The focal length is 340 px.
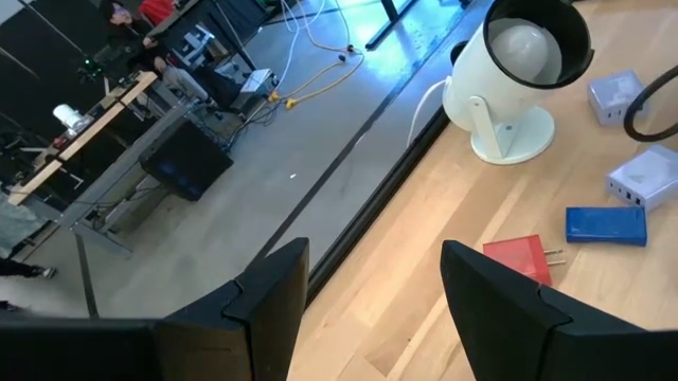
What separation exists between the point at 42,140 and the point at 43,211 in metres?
0.675

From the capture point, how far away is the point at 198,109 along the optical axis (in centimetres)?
322.0

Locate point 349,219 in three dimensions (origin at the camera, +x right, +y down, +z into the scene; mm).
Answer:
(35, 130, 1746)

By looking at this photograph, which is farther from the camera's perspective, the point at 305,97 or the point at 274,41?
the point at 274,41

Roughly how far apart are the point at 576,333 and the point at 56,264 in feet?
14.662

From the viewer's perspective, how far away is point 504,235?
0.389 metres

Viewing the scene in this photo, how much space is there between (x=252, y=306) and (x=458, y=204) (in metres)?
0.418

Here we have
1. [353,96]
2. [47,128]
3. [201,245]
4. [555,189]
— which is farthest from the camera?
[47,128]

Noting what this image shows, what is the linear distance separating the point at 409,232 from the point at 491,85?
205 mm

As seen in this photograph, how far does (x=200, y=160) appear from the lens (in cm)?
267.8

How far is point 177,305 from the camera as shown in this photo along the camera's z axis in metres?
2.023

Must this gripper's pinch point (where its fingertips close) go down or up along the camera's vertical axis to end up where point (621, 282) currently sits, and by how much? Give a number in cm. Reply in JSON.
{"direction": "down", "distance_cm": 6.1}

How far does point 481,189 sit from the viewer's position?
1.450 feet

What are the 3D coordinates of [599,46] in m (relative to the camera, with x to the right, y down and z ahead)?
(0.371, -0.214, 0.490)

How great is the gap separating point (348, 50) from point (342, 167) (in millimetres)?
1484

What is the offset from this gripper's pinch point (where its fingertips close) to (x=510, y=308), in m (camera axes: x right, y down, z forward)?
(0.024, 0.004, -0.041)

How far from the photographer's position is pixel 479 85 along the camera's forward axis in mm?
363

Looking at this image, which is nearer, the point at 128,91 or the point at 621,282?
the point at 621,282

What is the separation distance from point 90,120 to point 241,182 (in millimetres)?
1103

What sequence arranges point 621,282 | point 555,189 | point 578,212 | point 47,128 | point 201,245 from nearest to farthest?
point 621,282
point 578,212
point 555,189
point 201,245
point 47,128

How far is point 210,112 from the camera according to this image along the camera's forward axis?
3.399m

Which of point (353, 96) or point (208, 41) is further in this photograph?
point (208, 41)

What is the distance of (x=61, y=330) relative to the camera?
0.116 ft

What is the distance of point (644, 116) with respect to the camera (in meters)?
0.390

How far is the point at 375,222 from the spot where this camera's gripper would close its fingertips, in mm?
391

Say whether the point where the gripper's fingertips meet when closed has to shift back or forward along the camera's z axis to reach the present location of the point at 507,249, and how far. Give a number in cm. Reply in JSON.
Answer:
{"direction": "forward", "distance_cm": 23.9}

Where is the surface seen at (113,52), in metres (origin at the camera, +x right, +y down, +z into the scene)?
(-1.854, -1.151, 2.757)
